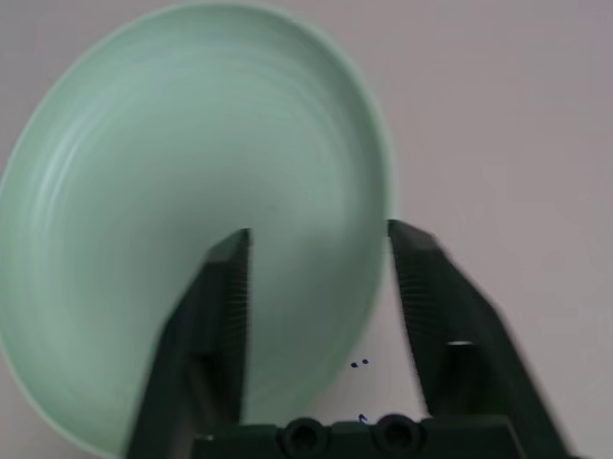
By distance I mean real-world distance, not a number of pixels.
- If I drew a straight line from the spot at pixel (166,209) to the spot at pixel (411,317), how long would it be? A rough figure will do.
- 138 mm.
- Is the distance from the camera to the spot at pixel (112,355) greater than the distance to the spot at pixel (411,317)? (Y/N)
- Y.
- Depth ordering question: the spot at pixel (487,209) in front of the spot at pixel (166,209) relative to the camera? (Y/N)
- Y.
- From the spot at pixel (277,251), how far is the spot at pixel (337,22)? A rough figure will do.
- 118 mm.
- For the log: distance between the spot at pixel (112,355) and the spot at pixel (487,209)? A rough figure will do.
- 174 mm.
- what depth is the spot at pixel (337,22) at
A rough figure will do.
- 215 mm.
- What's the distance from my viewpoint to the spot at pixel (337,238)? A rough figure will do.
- 186 mm.
